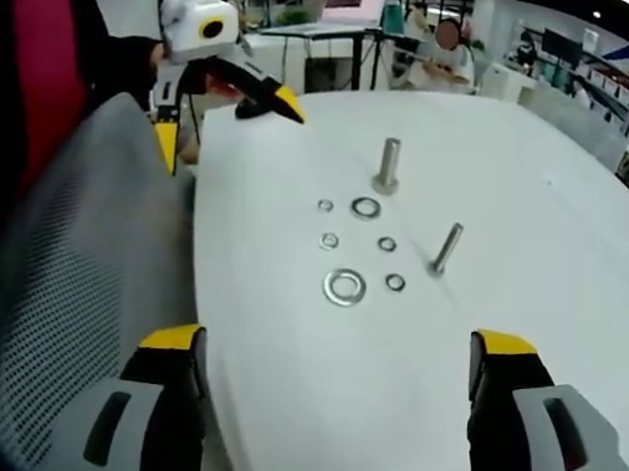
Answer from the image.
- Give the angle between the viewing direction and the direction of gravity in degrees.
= 43
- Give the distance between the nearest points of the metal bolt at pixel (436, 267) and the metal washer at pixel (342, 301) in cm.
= 6.4
